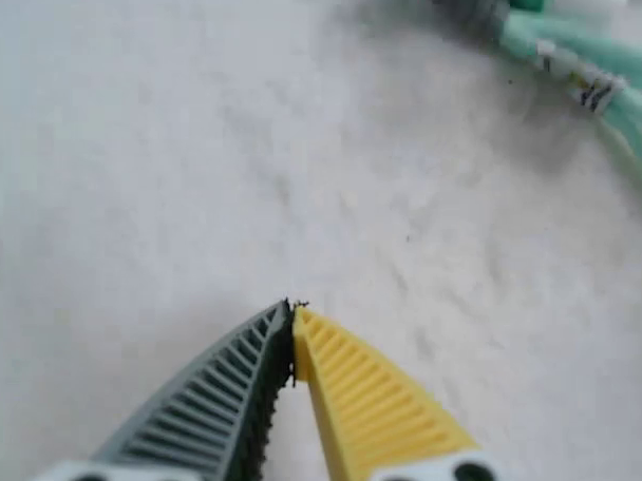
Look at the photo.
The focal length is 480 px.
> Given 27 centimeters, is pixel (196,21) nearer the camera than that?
Yes.
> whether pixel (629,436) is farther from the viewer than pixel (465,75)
No.
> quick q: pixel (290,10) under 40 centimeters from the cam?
Yes.
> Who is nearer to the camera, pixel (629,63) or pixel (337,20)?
Pixel (629,63).
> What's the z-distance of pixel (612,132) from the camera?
16.2 centimeters.
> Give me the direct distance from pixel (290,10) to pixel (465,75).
7.5 centimeters.
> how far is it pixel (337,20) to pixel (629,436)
17.5 centimeters.
